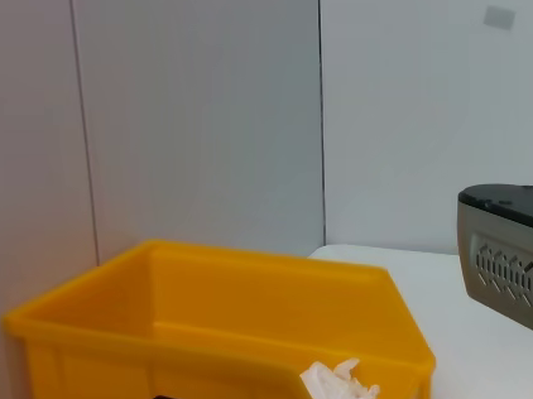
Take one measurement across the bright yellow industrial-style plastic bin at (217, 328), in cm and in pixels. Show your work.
True span ≈ 24.1 cm
Edges: (27, 354), (431, 354)
Span in the image = 431 − 27 = 404 px
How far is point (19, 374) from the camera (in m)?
0.452
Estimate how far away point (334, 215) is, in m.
0.911
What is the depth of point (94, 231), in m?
0.509
